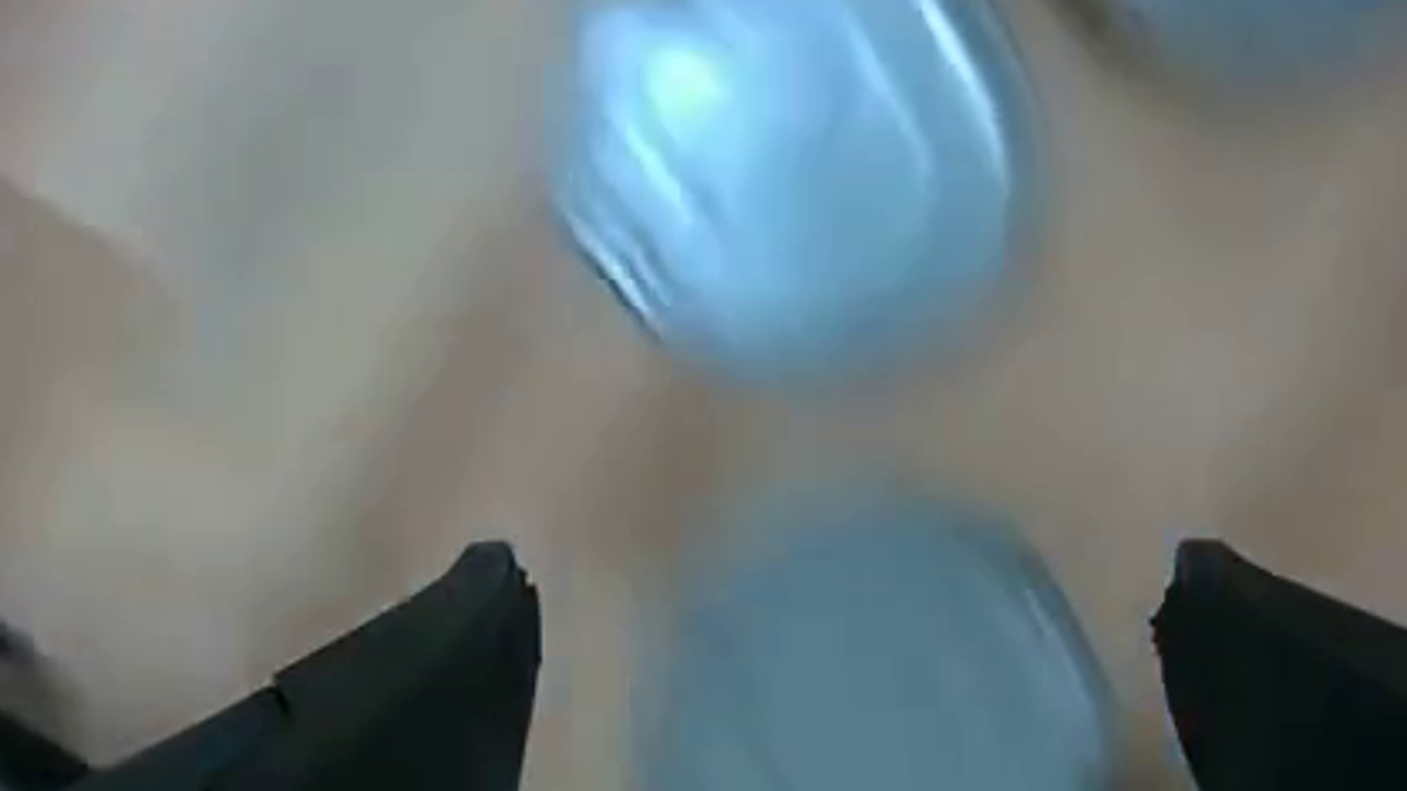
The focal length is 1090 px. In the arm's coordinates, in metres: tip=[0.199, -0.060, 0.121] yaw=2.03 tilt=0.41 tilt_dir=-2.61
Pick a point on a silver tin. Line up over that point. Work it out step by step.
Silver tin: at (789, 102)
Where the gripper would land: (812, 535)
Offset right in the picture ≈ -0.005 m
Offset up in the picture ≈ 0.092 m
Picture right, in the arm's axes = (cos(yaw), sin(yaw)) = (cos(2.03), sin(2.03)) = (-0.443, 0.896)
Picture up, in the arm's axes = (-sin(yaw), cos(yaw)) = (-0.896, -0.443)
Move = offset right × picture right + offset up × picture up = -0.005 × (-0.443, 0.896) + 0.092 × (-0.896, -0.443) = (-0.080, -0.045) m
Target = tip + move = (0.199, -0.060) + (-0.080, -0.045) = (0.119, -0.105) m
Length of the move = √((-0.080)² + (-0.045)²) = 0.092 m
Already lined up (within 0.02 m)? 0.092 ≥ 0.02, so no
